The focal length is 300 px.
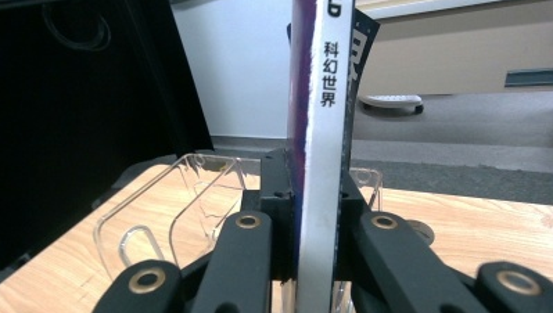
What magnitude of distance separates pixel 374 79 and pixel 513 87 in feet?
1.690

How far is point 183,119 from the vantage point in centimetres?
174.1

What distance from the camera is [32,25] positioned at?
3.860 ft

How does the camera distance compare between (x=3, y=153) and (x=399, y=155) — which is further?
(x=399, y=155)

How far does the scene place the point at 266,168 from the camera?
10.0cm

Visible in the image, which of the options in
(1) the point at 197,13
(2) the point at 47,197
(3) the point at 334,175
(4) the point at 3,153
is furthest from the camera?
(1) the point at 197,13

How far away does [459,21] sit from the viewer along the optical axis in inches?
43.81

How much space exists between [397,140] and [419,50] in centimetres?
50.2

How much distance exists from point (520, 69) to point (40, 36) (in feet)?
6.164

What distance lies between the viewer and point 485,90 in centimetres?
120.8

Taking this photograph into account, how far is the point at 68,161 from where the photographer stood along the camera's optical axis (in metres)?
1.374

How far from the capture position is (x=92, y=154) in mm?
1468

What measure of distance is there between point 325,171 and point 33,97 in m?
1.552

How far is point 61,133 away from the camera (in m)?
1.328

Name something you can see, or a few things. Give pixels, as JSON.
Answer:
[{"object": "clear rack", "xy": [179, 202]}]

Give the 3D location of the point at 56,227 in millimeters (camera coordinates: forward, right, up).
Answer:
(1388, -1040, -337)

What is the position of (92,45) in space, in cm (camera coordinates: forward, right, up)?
(137.4, -86.0, 52.1)

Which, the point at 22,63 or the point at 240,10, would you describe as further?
the point at 240,10
